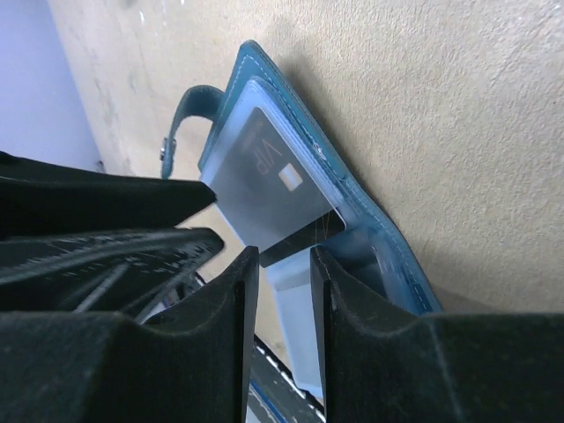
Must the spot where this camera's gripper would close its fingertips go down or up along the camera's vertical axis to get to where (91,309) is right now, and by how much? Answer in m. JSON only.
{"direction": "down", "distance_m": 0.020}

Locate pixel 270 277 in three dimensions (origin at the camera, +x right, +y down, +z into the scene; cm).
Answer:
(-1.0, 3.3, 18.6)

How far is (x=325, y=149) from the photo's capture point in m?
0.117

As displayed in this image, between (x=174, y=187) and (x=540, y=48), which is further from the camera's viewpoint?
(x=174, y=187)

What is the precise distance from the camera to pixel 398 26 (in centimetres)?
9.1

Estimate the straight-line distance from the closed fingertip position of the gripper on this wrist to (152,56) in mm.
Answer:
185

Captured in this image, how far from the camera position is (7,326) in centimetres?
3.4

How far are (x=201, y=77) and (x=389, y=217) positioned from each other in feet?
0.450

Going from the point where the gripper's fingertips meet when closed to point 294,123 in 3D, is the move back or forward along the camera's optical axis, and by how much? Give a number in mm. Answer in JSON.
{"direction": "back", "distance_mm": 31}

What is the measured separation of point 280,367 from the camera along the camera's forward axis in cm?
25.1

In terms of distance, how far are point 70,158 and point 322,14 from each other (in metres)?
0.655

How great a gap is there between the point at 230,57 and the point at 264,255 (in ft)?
0.321

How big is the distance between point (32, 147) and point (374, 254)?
66.7 cm

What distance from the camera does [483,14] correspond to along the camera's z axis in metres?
0.075

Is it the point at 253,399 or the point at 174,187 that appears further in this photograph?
the point at 253,399

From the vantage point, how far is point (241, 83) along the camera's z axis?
12.8 cm

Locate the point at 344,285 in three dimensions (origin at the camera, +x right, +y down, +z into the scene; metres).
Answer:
(0.016, 0.020, 0.098)

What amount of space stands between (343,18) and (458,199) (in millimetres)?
64

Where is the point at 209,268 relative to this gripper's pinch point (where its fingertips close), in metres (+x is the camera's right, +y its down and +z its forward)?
(-0.072, 0.033, 0.173)

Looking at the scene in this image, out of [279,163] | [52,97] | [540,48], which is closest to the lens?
[540,48]

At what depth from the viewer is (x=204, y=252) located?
0.448 feet

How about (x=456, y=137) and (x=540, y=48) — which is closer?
(x=540, y=48)

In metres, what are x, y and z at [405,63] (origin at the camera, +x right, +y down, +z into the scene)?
(0.032, -0.041, 0.093)

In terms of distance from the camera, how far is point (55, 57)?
55.4 centimetres

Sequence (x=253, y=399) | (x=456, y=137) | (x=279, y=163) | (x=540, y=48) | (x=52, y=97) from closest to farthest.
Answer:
(x=540, y=48), (x=456, y=137), (x=279, y=163), (x=253, y=399), (x=52, y=97)

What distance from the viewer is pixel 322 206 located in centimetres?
12.7
